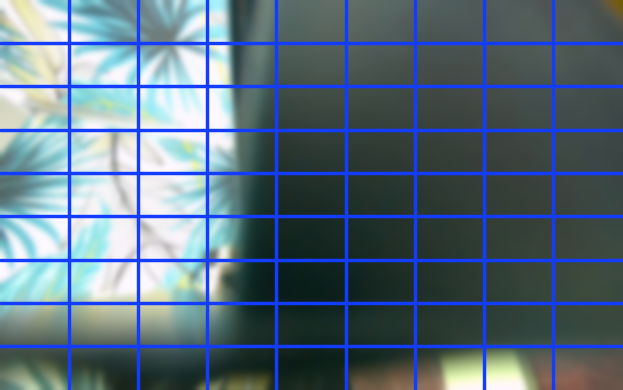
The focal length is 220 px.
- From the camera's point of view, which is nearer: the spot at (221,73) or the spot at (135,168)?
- The spot at (221,73).
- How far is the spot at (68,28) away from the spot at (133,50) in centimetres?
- Approximately 12.6 centimeters.
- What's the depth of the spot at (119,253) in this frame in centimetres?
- Approximately 59.7 centimeters.
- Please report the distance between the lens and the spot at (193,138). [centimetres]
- Approximately 76.2 centimeters.
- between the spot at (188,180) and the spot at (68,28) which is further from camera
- The spot at (188,180).
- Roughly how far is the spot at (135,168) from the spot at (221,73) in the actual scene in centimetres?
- Approximately 40.0 centimeters.
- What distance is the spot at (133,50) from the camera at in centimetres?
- Approximately 53.3 centimeters.
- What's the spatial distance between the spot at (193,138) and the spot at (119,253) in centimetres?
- Approximately 39.0 centimeters.
